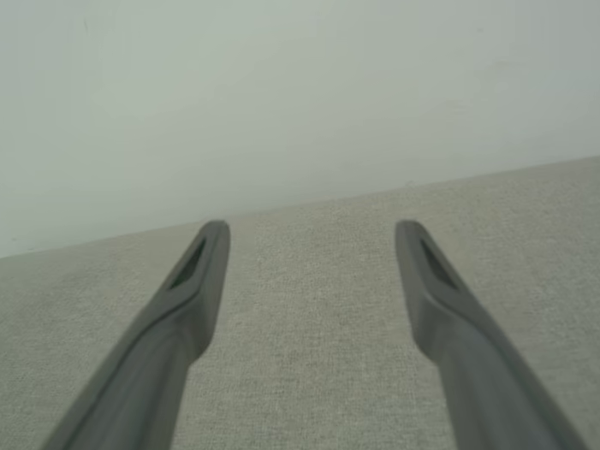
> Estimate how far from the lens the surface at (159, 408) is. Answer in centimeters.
roughly 6.7 centimeters
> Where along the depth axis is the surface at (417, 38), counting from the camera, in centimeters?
roughly 52.8 centimeters
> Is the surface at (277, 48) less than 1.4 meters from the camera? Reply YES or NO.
YES
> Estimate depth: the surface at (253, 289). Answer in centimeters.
roughly 35.3 centimeters
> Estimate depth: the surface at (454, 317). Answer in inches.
roughly 3.0 inches
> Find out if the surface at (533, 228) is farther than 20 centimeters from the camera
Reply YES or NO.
YES
